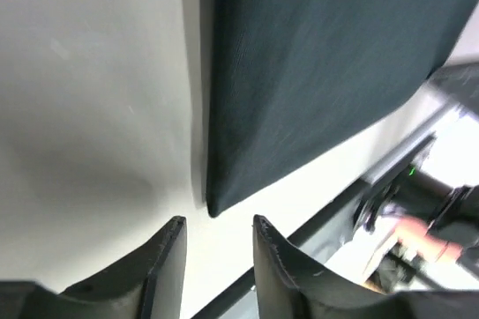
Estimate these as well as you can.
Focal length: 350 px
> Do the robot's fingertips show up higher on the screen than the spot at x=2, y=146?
no
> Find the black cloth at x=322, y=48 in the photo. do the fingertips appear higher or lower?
lower
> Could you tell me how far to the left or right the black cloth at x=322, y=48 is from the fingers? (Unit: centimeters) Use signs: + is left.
-5.0
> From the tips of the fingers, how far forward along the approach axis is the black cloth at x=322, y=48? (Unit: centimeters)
7.6
